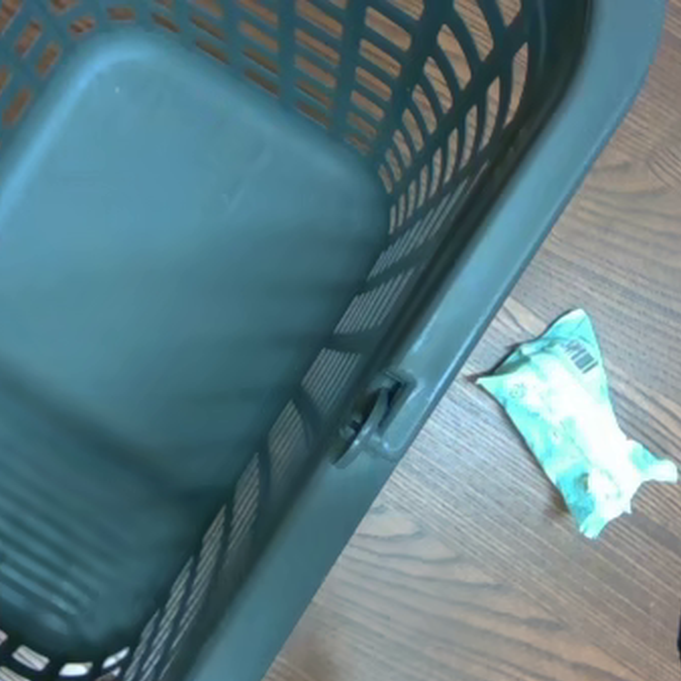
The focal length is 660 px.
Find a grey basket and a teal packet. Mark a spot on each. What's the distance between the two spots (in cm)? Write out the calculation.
Grey basket: at (166, 215), depth ≈ 41.7 cm
Teal packet: at (548, 382), depth ≈ 43.8 cm
Offset across the image ≈ 27.2 cm
Depth offset = 43.8 - 41.7 = 2.1 cm
Total distance = √(offset across the image² + depth offset²) = √(27.2² + 2.1²) = 27.3 cm
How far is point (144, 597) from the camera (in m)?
0.413
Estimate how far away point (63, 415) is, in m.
0.417
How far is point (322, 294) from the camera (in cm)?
41.7
